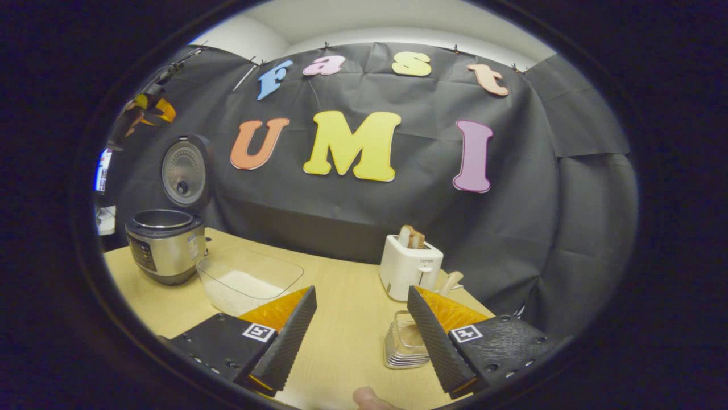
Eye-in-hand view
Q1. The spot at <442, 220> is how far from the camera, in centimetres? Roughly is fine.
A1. 62cm

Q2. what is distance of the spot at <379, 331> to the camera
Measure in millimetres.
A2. 309mm

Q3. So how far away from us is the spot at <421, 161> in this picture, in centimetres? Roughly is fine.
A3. 59cm

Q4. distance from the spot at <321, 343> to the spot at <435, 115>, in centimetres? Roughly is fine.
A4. 84cm

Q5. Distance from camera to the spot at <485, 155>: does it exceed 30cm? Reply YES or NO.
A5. YES

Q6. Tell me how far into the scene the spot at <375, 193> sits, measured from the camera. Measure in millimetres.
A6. 642mm

